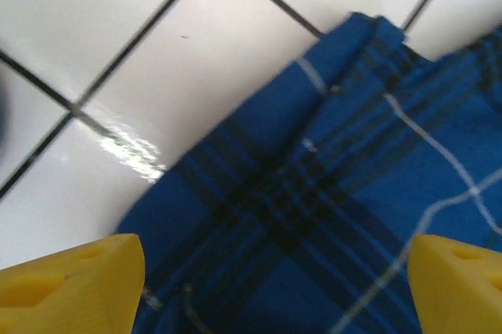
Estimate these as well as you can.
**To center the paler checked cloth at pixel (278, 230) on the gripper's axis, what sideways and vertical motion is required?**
The in-plane displacement from the gripper axis to the paler checked cloth at pixel (278, 230) amounts to 0.2 cm to the right and 4.5 cm down.

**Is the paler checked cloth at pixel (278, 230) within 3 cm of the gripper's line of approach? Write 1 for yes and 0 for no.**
0

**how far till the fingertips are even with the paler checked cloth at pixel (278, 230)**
The forward distance from the fingertips along the tool axis to the paler checked cloth at pixel (278, 230) is 5.6 cm.

